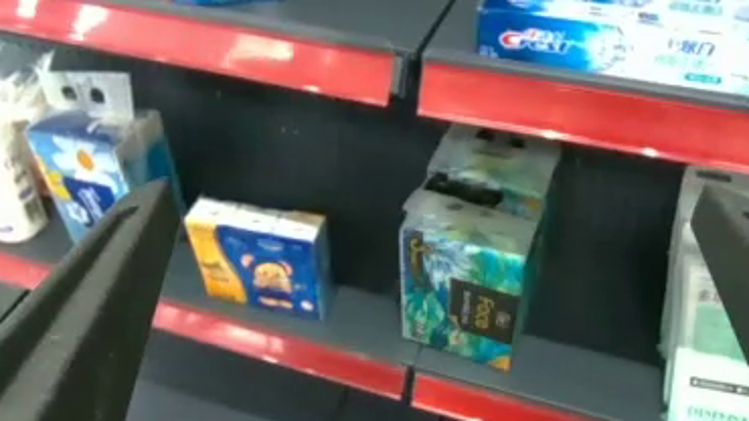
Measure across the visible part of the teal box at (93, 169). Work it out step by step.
True size ≈ 15.1 cm
Opposite edges: (46, 181), (168, 150)
Size in pixels = √((168 − 46)² + (181 − 150)²) = 126 px
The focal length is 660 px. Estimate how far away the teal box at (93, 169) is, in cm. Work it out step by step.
Depth = focal length × true size ÷ size in pixels = 660 × 15.1 ÷ 126 = 79.1 cm
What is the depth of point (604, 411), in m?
0.720
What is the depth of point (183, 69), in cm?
93.3
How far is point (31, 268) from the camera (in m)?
0.861
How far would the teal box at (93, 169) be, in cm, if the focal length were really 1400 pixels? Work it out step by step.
Depth = focal length × true size ÷ size in pixels = 1400 × 15.1 ÷ 126 = 167.8 cm
